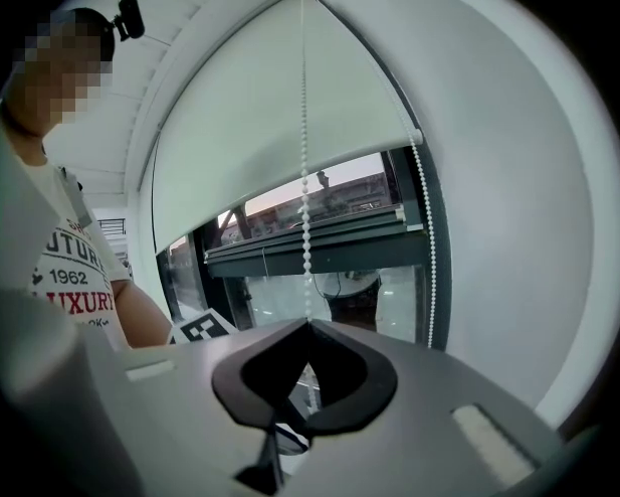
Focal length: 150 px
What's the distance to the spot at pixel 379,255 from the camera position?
0.321 m
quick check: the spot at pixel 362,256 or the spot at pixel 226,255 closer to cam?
The spot at pixel 362,256
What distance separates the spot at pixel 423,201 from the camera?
0.255 m
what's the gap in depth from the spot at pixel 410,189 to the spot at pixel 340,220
0.090 m
